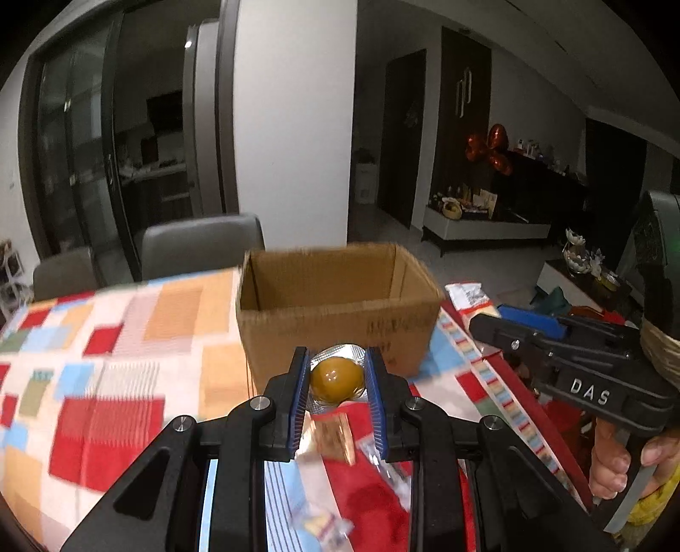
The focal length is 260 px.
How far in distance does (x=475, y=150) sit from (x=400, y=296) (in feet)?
8.075

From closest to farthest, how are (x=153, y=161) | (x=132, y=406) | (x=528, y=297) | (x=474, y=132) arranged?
(x=132, y=406) → (x=528, y=297) → (x=474, y=132) → (x=153, y=161)

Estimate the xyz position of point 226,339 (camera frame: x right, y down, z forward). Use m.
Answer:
(-0.195, 0.088, 0.425)

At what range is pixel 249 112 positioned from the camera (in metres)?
0.990

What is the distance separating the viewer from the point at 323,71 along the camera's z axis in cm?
95.2

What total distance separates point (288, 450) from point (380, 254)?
1.177 ft

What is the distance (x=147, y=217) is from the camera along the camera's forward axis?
105.26 inches

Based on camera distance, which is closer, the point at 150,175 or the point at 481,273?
the point at 481,273

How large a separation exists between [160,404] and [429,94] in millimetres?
2896

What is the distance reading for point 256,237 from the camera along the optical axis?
2.174ft

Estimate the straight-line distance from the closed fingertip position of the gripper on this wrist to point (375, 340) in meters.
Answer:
0.173

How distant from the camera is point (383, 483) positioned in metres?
0.238

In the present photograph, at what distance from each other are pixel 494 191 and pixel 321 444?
301.3 centimetres

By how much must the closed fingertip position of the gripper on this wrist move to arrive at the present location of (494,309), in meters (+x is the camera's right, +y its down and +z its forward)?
(0.118, -0.019, 0.039)

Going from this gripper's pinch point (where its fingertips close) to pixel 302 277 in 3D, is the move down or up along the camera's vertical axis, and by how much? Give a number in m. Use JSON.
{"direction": "up", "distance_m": 0.052}

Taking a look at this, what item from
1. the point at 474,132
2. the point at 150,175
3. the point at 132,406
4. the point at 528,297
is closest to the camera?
the point at 132,406

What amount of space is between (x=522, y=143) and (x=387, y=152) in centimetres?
175.7

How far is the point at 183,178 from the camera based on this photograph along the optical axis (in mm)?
2618

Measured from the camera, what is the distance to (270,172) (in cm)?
120.1

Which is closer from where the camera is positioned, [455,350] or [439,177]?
[455,350]

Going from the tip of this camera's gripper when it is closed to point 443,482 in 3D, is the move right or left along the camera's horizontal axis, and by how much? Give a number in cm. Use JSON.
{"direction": "right", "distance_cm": 2.7}

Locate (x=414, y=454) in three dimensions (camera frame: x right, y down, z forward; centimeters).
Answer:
(2.3, 5.0, 6.5)

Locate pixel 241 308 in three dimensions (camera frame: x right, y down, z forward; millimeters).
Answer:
(-104, 21, 272)

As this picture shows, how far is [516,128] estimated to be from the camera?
2.068m

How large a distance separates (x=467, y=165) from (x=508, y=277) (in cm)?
119.0

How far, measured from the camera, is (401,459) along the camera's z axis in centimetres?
6.7

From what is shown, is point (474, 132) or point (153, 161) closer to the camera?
point (474, 132)
